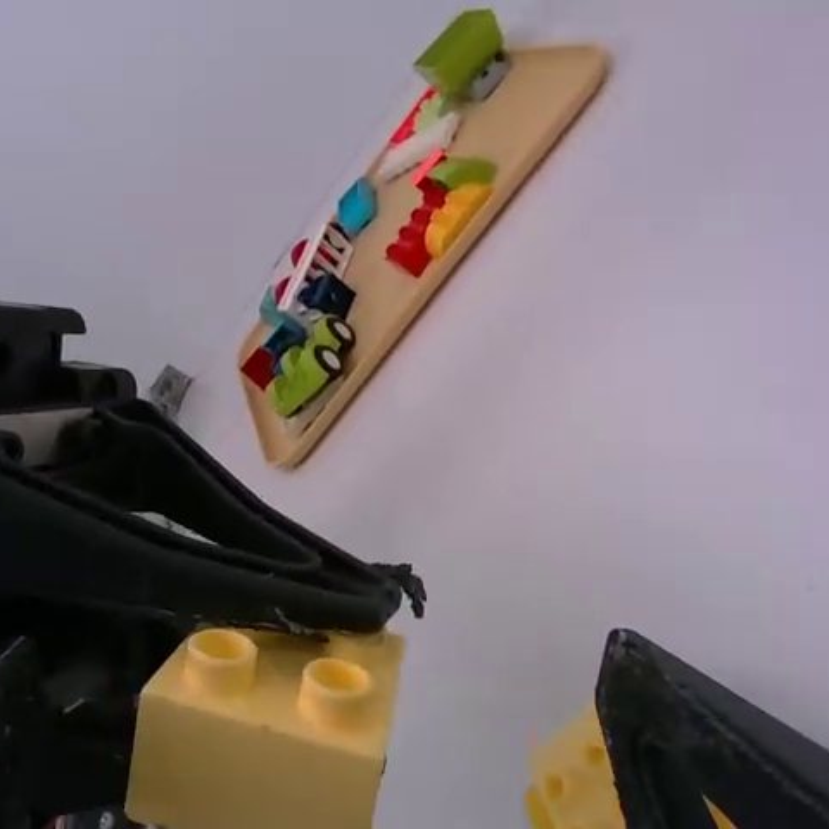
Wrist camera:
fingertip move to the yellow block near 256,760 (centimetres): left: 0.9, then down: 0.4, then back: 1.1
